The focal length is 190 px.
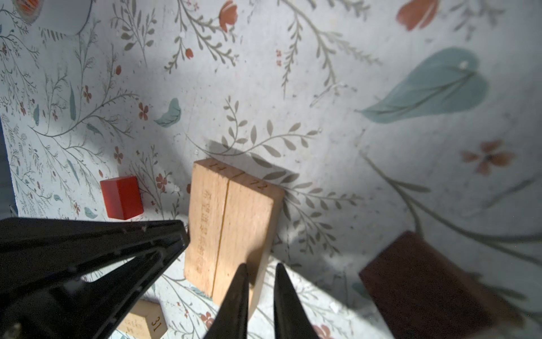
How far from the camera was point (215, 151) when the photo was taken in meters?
0.112

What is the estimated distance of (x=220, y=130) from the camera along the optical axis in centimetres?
10.8

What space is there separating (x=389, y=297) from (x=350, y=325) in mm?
32

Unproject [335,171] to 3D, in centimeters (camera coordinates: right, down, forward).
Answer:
(3.2, 0.2, 8.2)

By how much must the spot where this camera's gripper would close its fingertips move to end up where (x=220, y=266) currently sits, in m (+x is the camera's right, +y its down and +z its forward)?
(-0.022, 0.002, 0.011)

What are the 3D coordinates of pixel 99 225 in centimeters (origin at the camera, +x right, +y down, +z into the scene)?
(-8.2, 2.9, 9.7)

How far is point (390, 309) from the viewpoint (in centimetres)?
7.0

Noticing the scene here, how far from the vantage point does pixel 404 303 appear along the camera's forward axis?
0.220ft

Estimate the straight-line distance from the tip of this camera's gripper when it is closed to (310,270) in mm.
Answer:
26

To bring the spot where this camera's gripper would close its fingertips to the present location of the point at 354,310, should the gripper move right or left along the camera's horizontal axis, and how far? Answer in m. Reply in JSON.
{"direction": "right", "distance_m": 0.044}

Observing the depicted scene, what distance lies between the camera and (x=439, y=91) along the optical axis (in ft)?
0.205

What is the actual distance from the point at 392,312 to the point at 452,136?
0.062m

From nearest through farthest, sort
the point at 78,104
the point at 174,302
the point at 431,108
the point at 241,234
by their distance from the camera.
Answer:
1. the point at 431,108
2. the point at 241,234
3. the point at 174,302
4. the point at 78,104

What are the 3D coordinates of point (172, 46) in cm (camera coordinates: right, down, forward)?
(-5.4, -6.7, 11.4)

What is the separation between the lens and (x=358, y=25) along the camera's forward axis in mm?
70

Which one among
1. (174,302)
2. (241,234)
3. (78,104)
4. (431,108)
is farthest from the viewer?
(78,104)

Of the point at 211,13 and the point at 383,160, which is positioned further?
the point at 211,13

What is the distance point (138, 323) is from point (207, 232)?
14.2cm

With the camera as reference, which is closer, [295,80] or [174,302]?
[295,80]

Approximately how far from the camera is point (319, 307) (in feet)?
0.318

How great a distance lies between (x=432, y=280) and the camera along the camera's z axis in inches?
2.46

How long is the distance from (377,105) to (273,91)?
0.144 ft

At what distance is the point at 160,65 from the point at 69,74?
136 millimetres

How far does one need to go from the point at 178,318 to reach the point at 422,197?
0.643 ft

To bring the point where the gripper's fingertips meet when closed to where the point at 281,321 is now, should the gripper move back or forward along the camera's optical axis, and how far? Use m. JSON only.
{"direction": "back", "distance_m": 0.022}

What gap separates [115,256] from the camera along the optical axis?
0.291 ft

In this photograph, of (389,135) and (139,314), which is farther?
(139,314)
